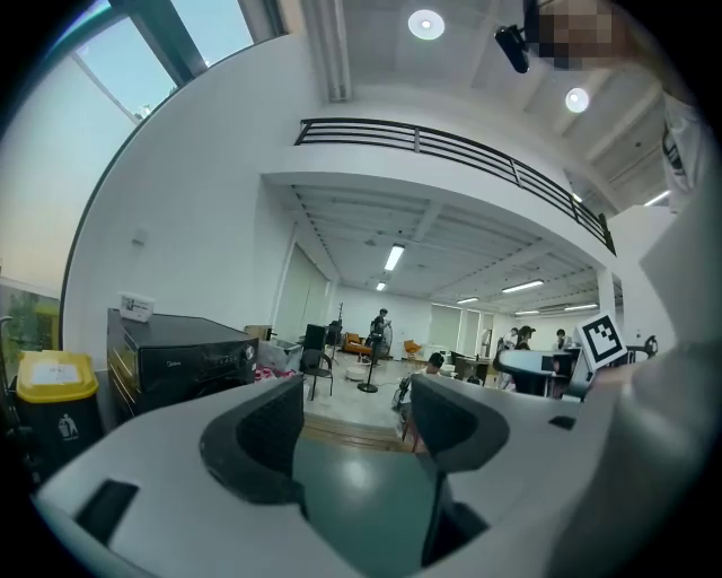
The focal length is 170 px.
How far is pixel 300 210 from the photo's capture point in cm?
257.4

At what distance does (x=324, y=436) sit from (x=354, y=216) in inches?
117.27

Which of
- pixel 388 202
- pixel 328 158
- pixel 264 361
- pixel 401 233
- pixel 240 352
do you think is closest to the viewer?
pixel 240 352

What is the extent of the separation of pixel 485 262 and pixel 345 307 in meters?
4.211

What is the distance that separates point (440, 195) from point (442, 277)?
336.4 cm

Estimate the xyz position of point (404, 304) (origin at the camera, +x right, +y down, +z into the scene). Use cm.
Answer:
(150.3, 38.4, 545.4)

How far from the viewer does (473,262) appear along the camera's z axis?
3.268 metres

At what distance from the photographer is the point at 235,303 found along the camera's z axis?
166.3cm

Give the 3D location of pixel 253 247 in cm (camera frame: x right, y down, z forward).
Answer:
(-125.7, -53.7, 182.0)

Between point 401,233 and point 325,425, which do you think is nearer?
point 325,425

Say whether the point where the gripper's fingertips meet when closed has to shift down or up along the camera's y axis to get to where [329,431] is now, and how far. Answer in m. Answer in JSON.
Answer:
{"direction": "down", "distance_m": 1.369}

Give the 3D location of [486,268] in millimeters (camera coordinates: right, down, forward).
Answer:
(2905, -555, 3314)

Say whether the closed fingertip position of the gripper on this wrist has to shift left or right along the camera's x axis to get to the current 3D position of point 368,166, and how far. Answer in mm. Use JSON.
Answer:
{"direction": "right", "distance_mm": 94}

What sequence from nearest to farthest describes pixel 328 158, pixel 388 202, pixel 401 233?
1. pixel 328 158
2. pixel 388 202
3. pixel 401 233

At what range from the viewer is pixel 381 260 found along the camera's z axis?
423.4 cm

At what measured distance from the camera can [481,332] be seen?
4.979 m

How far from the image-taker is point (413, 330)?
5288 mm

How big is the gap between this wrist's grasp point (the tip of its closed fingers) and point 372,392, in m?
3.537

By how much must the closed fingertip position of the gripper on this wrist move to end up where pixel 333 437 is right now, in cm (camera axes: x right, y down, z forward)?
(-24.8, 133.9, 122.8)

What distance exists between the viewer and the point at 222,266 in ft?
4.634

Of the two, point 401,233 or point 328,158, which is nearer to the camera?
point 328,158

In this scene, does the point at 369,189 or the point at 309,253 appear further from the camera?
the point at 309,253

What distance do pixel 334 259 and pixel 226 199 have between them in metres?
3.633

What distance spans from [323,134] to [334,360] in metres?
5.247

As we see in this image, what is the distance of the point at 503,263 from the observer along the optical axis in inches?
113.89

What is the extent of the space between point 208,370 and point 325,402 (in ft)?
7.432

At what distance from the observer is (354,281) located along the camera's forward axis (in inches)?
226.95
